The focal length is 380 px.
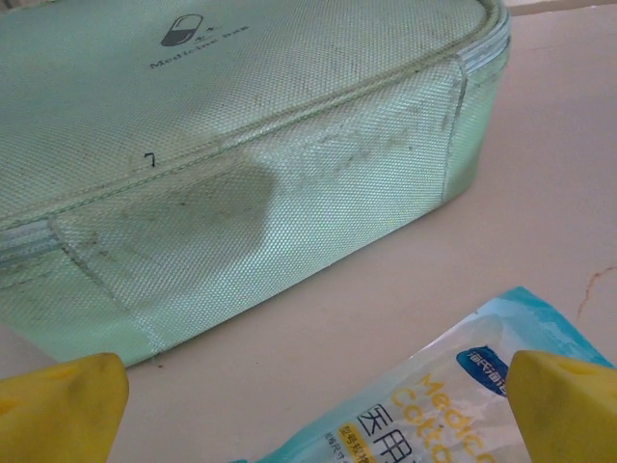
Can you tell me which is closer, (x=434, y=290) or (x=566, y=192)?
(x=434, y=290)

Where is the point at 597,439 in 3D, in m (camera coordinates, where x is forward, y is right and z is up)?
(0.066, 0.050, -0.036)

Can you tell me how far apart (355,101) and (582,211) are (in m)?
0.141

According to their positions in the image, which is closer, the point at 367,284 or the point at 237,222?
the point at 237,222

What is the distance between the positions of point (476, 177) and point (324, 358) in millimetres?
140

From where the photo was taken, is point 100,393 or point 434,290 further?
point 434,290

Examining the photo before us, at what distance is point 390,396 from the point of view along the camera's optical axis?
13.7 cm

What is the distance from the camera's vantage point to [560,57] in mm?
295

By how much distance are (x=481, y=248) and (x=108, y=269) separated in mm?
167

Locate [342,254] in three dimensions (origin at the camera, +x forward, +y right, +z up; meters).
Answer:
(0.187, 0.017, -0.011)

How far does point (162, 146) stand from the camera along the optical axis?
0.132 metres

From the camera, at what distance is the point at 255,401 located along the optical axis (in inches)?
5.84

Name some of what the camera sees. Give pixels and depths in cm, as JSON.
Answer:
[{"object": "packet", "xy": [434, 387], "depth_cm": 13.7}]

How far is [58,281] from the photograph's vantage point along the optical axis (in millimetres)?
129

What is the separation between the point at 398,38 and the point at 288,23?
5.8 centimetres

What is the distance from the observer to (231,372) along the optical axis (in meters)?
0.158

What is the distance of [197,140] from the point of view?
133 mm

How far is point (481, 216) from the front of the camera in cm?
20.2
